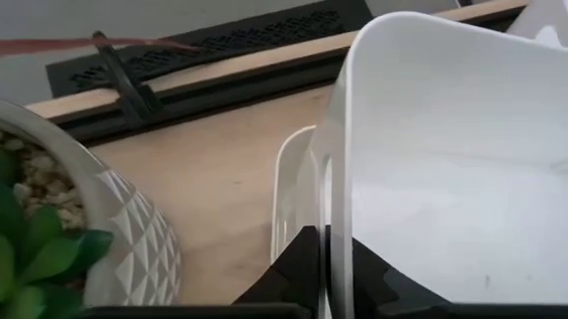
1. Report fingertip-to-potted green plant at (24,262) range. [mm]
89
